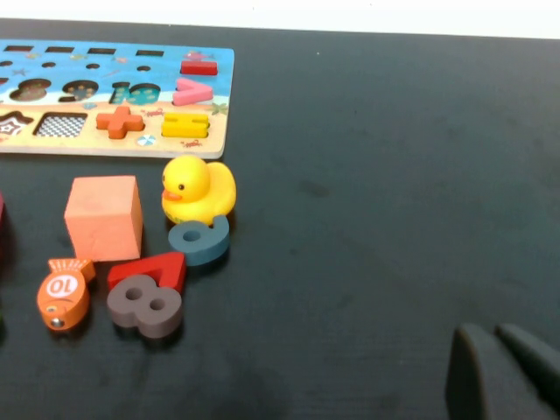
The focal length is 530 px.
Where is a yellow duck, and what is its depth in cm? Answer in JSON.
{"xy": [199, 188], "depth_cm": 29.7}
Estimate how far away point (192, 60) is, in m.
0.444
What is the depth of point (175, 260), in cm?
27.9
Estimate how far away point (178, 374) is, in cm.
24.3
